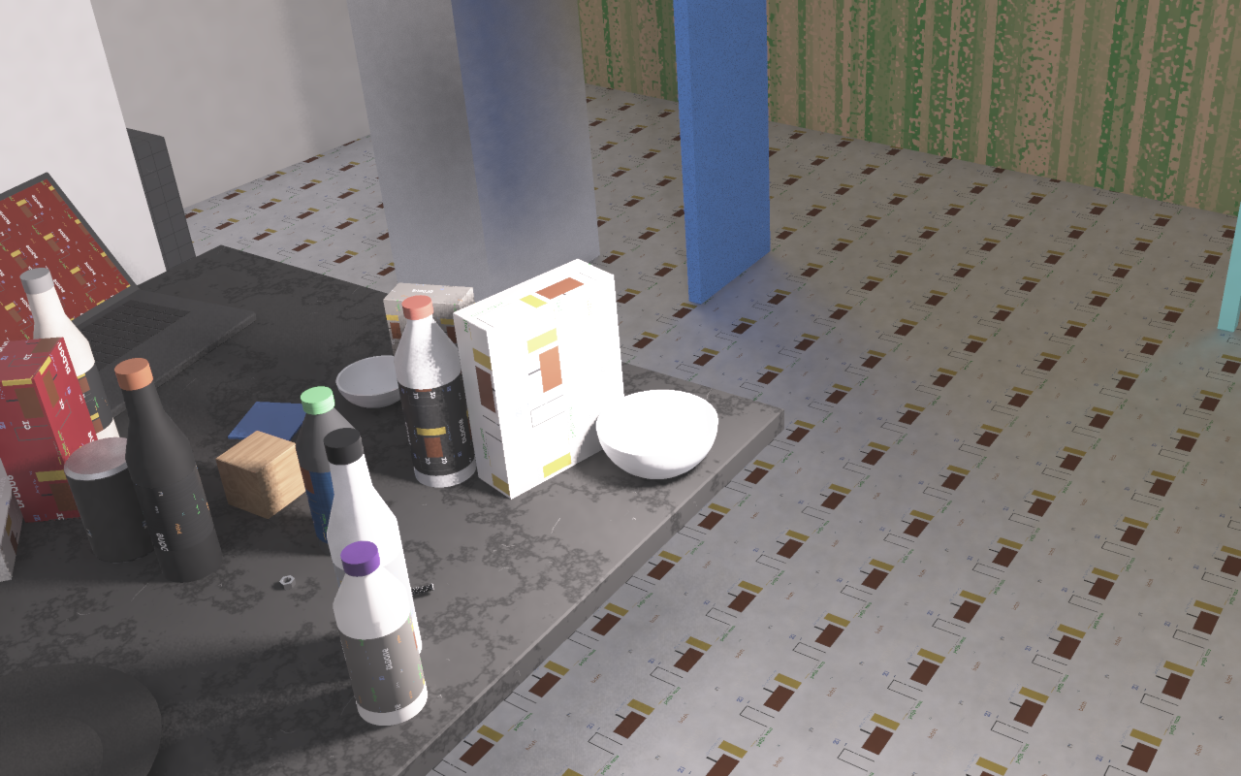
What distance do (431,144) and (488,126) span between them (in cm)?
14.6

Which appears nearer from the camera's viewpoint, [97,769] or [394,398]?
[97,769]

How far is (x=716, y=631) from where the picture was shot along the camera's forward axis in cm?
217.5

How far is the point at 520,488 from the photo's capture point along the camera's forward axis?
1.364m

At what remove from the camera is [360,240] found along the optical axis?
3689mm

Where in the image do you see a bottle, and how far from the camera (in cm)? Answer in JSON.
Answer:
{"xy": [378, 638], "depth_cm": 104.6}

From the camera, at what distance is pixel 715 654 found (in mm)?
2130

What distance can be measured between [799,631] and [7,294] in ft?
4.295

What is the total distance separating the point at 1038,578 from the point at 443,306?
4.301 ft

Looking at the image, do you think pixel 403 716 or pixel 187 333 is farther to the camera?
pixel 187 333

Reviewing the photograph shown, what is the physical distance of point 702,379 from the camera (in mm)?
2885

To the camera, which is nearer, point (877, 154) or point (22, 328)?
point (22, 328)

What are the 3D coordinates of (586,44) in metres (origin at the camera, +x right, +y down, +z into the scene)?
(-0.124, -1.242, 4.678)

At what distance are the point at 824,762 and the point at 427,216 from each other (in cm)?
175.1

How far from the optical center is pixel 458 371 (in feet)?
4.413

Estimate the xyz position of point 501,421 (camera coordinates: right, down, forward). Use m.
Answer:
(-0.120, 0.034, 1.313)

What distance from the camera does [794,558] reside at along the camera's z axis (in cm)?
232.7

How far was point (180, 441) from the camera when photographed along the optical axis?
122.8cm
